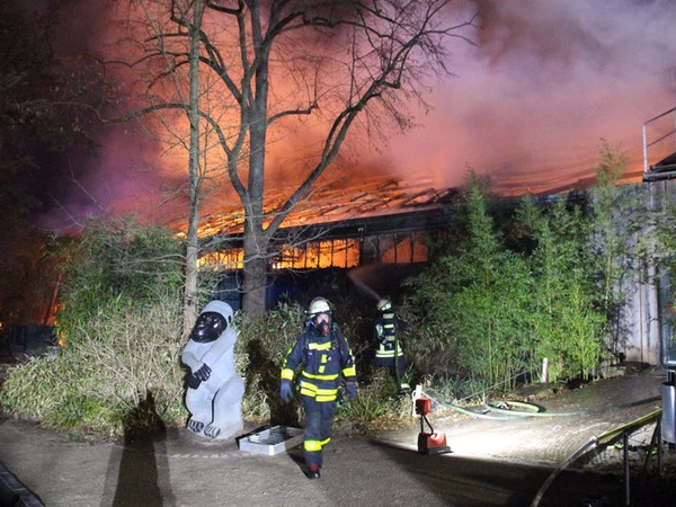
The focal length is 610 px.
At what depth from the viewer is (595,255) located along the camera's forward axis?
11158 mm

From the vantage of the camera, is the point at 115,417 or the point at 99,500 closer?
the point at 99,500

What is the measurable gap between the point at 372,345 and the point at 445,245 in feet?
12.1

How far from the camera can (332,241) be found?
1761cm

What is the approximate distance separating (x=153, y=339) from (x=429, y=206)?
974 cm

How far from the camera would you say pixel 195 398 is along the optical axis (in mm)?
7660

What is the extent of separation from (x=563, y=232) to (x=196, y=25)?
7.35 meters

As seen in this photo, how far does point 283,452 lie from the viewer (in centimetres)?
710

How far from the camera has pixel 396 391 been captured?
960 cm

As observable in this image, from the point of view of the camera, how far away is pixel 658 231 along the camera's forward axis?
8691 mm

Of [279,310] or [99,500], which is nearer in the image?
[99,500]

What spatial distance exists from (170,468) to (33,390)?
12.6 feet

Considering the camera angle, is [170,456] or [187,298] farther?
[187,298]

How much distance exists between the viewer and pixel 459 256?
462 inches

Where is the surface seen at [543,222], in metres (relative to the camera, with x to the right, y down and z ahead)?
(3.58, -0.54, 10.63)

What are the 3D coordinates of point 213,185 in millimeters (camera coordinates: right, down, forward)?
(-1985, -1088, 9835)

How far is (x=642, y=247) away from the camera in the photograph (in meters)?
11.1

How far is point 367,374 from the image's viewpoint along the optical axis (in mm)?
10782

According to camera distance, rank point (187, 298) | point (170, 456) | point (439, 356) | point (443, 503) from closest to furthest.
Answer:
point (443, 503) < point (170, 456) < point (187, 298) < point (439, 356)

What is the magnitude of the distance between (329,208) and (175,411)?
1236 centimetres

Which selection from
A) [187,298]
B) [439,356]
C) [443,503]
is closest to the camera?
[443,503]

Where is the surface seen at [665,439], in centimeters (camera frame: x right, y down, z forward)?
(313, 178, 582)

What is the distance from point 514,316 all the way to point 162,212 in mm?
6516
